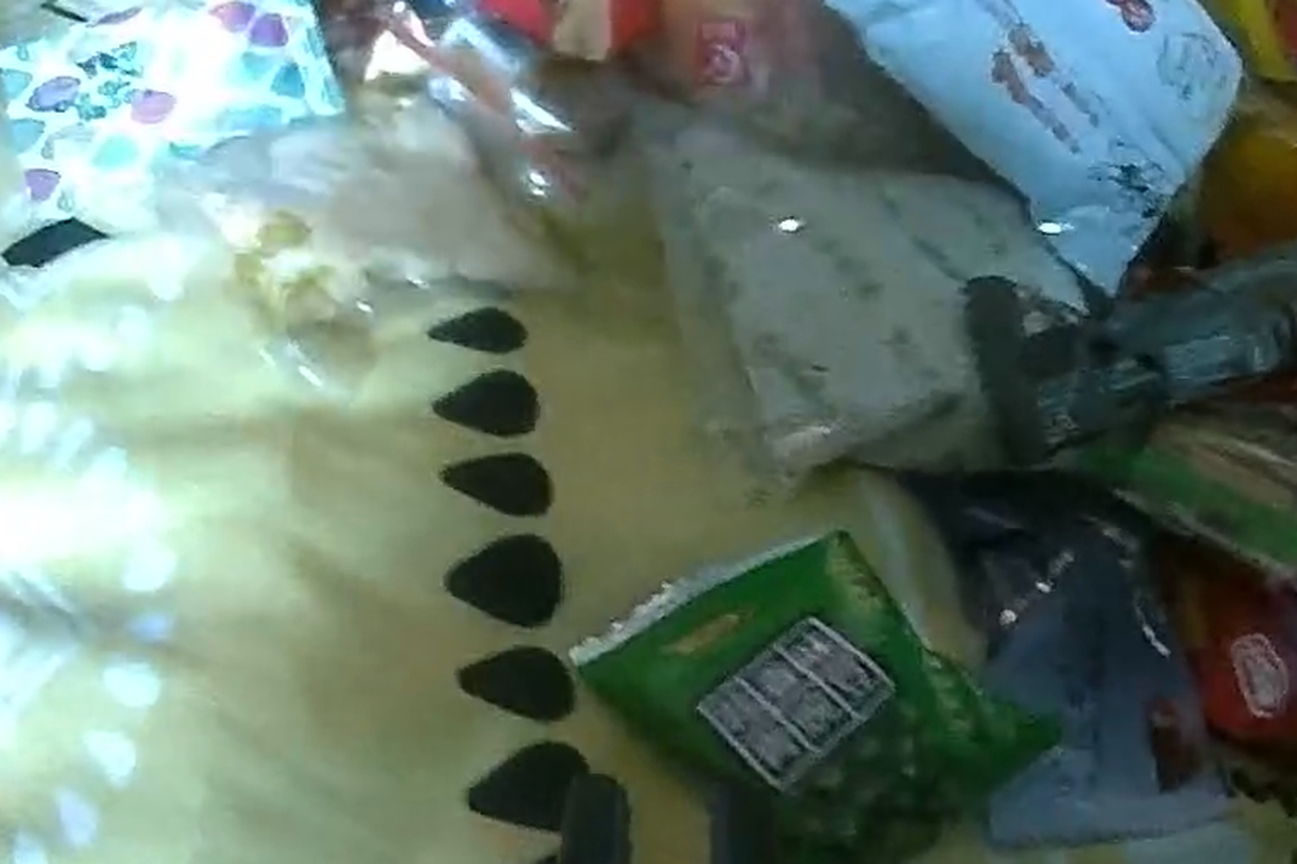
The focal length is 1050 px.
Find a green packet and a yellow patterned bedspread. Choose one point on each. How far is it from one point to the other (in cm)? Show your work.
Green packet: at (779, 667), depth: about 14.6 cm
Yellow patterned bedspread: at (145, 752), depth: about 13.5 cm
Gap in the image plane: about 9.1 cm
Depth gap = 14.6 - 13.5 = 1.1 cm
Total distance = sqrt(gap in the image plane^2 + depth gap^2) = sqrt(9.1^2 + 1.1^2) = 9.2 cm
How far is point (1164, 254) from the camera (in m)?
0.213
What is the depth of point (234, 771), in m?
0.137
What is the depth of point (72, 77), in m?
0.181
